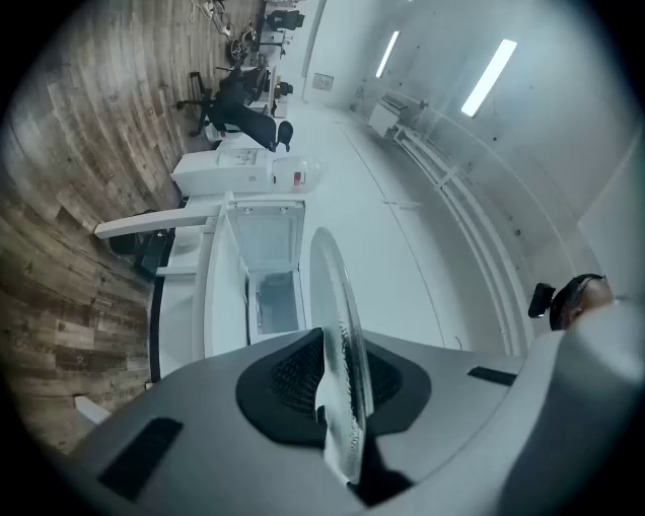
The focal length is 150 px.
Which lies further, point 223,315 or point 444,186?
point 444,186

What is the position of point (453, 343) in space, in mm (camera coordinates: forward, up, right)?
(1011, -770, 1170)

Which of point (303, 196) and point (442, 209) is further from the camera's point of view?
point (442, 209)

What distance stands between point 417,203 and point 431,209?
29.0 centimetres

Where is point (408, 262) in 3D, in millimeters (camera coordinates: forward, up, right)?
(1335, -40, 810)

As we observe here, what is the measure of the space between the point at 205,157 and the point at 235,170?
357mm

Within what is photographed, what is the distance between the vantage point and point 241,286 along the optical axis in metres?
0.597

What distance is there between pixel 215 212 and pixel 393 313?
48.40 inches

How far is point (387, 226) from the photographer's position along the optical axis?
4.918 ft

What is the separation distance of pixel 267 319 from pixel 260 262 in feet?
0.864

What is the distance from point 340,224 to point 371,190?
82.1 cm

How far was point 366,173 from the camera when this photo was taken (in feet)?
6.381

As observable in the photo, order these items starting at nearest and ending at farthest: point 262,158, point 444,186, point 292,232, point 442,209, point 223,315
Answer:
1. point 223,315
2. point 292,232
3. point 262,158
4. point 444,186
5. point 442,209

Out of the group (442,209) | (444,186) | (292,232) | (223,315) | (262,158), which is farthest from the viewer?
(442,209)

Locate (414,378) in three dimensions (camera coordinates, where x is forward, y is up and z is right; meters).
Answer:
(0.048, -0.051, 0.038)

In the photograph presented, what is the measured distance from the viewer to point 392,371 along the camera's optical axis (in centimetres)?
5.8

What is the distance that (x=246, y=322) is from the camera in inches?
23.79

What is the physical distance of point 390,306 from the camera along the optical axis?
1.081 m

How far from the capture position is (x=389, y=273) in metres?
1.225

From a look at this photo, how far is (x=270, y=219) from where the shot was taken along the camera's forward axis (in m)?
0.459

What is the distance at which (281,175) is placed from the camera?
49.43 inches

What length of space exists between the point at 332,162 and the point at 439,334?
2.312m

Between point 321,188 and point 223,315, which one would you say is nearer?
point 223,315
